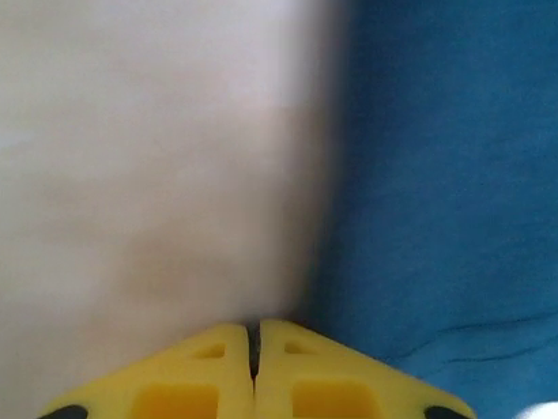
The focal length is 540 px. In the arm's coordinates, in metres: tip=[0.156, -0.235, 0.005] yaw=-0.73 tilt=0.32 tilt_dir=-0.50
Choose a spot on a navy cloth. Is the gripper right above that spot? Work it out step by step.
Navy cloth: at (509, 259)
Where the gripper would land: (255, 346)
Error right in the picture ≈ 0.046 m
Error up in the picture ≈ 0.013 m
Picture right, in the arm's axes = (cos(yaw), sin(yaw)) = (cos(-0.73), sin(-0.73)) = (0.745, -0.667)
Picture up, in the arm's axes = (-sin(yaw), cos(yaw)) = (0.667, 0.745)
Move = error right · picture right + error up · picture up = 0.046 · (0.745, -0.667) + 0.013 · (0.667, 0.745) = (0.043, -0.021) m
Target = tip + move = (0.156, -0.235) + (0.043, -0.021) = (0.199, -0.256) m
Length of the move = √(0.043² + (-0.021)²) = 0.048 m
Lined up (within 0.02 m)? 0.048 ≥ 0.02, so no
